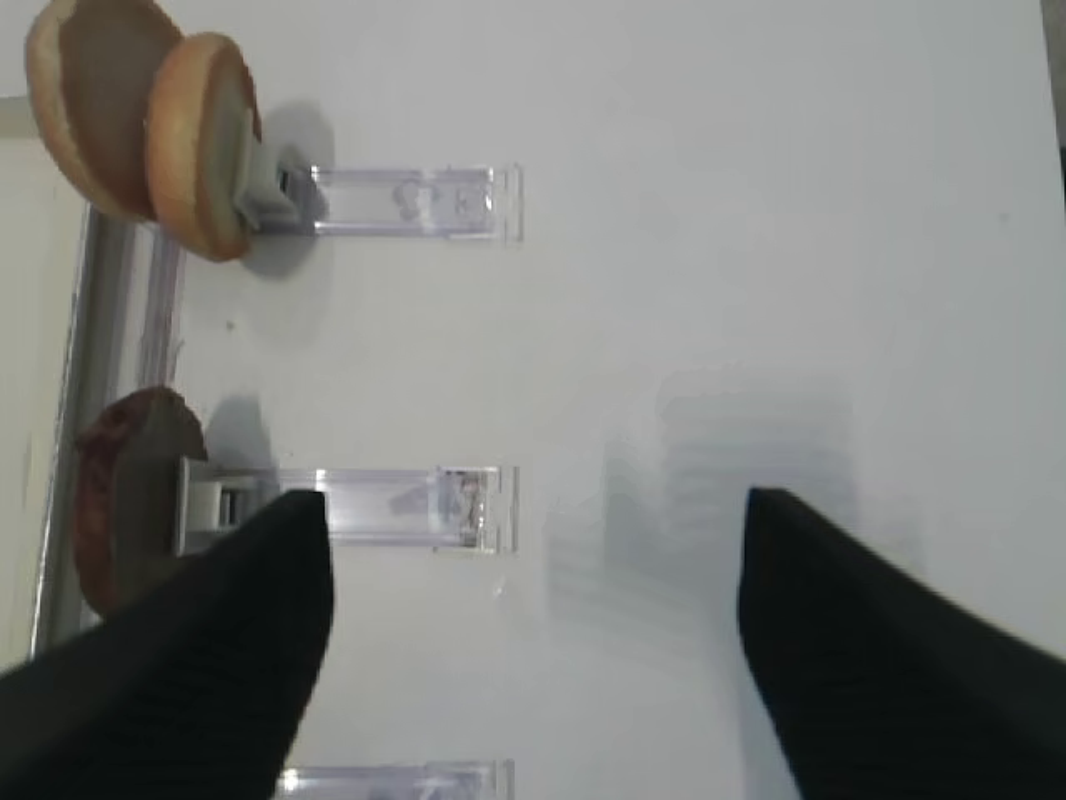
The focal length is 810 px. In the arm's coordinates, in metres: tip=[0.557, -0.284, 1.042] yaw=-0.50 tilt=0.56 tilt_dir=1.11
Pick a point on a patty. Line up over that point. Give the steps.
Patty: pixel (125, 502)
Where the gripper would land: (544, 530)
Error right in the picture ≈ -0.149 m
Error up in the picture ≈ 0.011 m
Picture right, in the arm's axes = (cos(yaw), sin(yaw)) = (cos(-0.50), sin(-0.50)) = (0.878, -0.479)
Picture up, in the arm's axes = (-sin(yaw), cos(yaw)) = (0.479, 0.878)
Move = error right × picture right + error up × picture up = -0.149 × (0.878, -0.479) + 0.011 × (0.479, 0.878) = (-0.126, 0.081) m
New position = tip + move = (0.557, -0.284) + (-0.126, 0.081) = (0.431, -0.203) m
Distance to move = √((-0.126)² + 0.081²) = 0.150 m
Lined up before the move (within 0.02 m)? 0.150 ≥ 0.02, so no
